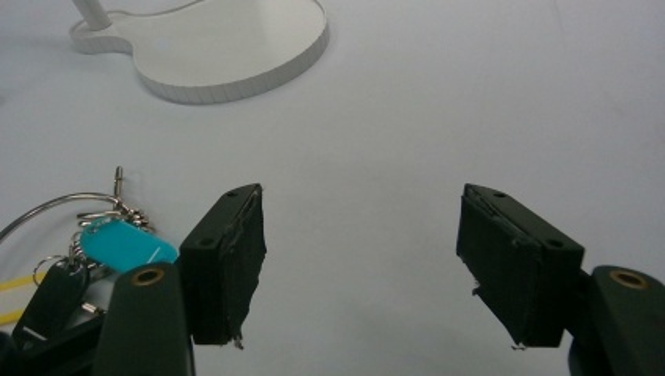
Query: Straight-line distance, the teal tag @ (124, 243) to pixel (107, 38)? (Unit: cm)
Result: about 24.7 cm
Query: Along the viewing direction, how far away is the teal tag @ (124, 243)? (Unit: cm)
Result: about 16.7 cm
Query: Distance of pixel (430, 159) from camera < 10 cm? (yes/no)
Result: no
